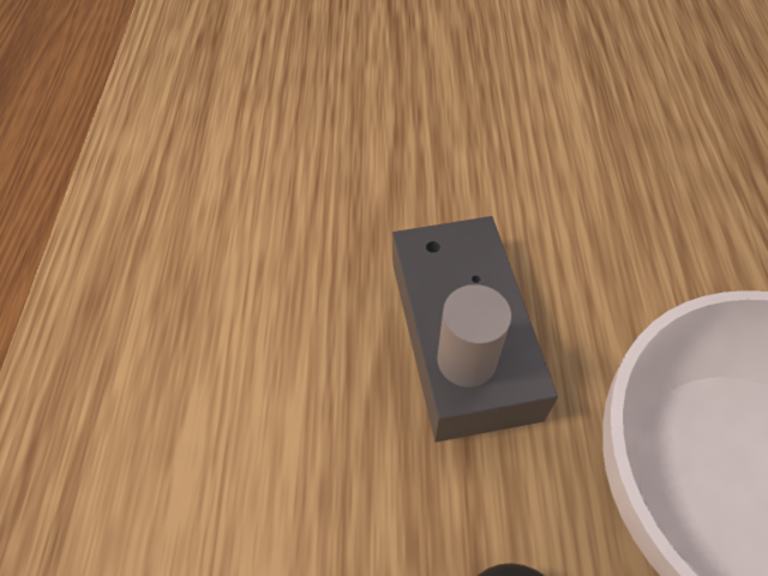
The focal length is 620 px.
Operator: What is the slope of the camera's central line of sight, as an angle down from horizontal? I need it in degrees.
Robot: roughly 57°
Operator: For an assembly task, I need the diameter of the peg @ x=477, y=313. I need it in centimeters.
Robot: roughly 2.7 centimetres
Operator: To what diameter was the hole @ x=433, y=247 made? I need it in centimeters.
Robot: roughly 0.7 centimetres
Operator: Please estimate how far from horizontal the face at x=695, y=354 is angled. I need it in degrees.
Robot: roughly 51°
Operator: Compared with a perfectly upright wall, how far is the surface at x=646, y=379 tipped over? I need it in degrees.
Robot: roughly 37°
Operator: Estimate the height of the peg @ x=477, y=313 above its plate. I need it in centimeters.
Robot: roughly 4.1 centimetres
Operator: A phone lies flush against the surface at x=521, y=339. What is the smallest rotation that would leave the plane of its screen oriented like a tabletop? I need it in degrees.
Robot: roughly 0°
